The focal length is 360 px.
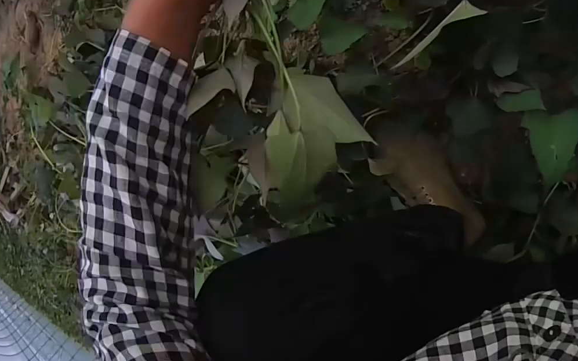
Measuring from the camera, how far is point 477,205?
47.1 centimetres

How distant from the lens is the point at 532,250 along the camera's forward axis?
0.420 m

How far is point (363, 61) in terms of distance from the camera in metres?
0.392

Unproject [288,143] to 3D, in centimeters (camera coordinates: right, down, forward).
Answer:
(-0.1, -2.4, 23.4)

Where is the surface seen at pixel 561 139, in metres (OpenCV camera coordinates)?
(0.241, -0.043, 0.251)

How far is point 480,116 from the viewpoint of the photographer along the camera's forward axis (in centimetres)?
30.1

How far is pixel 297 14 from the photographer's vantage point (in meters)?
0.365

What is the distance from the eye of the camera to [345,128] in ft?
0.897

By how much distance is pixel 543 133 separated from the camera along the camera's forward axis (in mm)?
259

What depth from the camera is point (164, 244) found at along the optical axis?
0.720 ft

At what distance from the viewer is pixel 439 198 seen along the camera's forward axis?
447 mm

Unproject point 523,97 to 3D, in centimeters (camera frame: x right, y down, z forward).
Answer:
(20.5, -8.2, 26.5)
